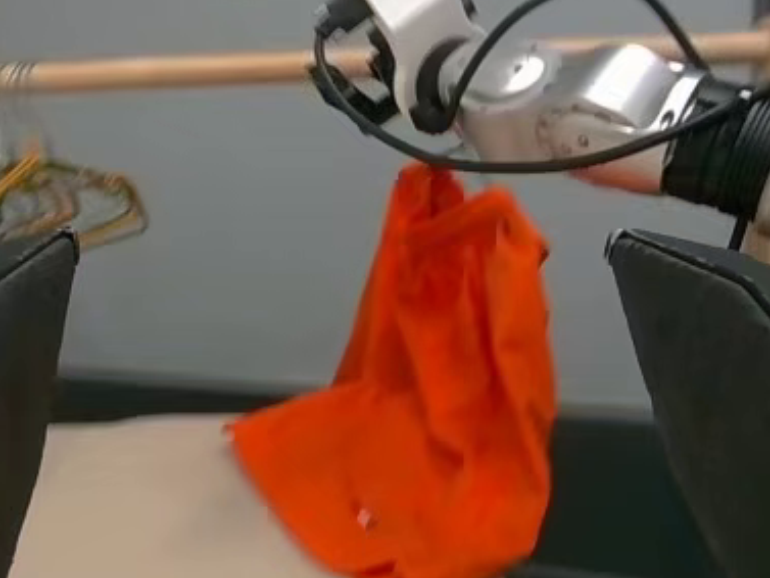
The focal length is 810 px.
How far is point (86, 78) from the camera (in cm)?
69.3
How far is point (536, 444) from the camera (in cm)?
50.7
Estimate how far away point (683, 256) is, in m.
0.090
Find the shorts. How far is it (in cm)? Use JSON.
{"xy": [434, 399], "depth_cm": 60.4}
